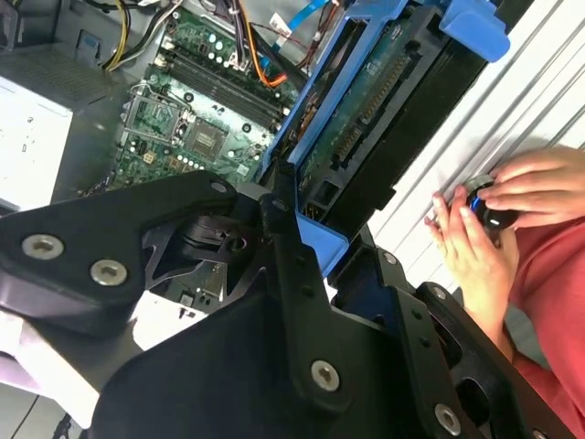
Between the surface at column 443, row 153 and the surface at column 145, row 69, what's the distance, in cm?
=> ~38.2 centimeters
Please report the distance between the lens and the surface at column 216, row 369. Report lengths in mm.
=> ~64 millimeters
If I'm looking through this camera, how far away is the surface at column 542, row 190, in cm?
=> ~42.3 centimeters
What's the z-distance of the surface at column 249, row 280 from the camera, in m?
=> ~0.099 meters
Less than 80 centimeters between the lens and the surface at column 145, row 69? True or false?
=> true
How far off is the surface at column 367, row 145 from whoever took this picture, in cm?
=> ~12.1 centimeters
